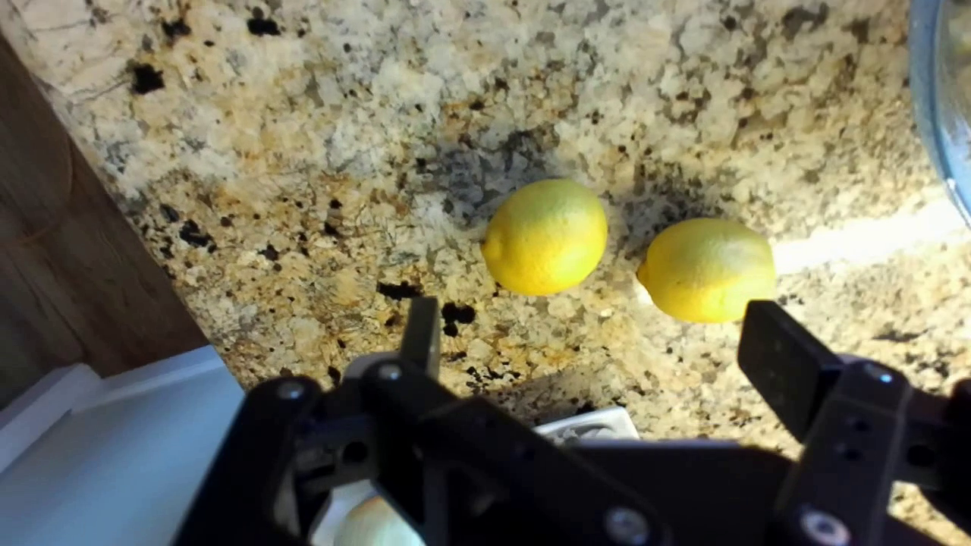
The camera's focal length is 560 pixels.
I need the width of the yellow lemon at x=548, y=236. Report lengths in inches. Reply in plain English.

The width across the yellow lemon at x=548, y=236 works out to 2.7 in.

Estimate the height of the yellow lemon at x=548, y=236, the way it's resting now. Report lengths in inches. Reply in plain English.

The yellow lemon at x=548, y=236 stands 2.5 in high.

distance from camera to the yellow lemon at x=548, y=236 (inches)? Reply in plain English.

Relative to the camera, the yellow lemon at x=548, y=236 sits at a depth of 10.9 in.

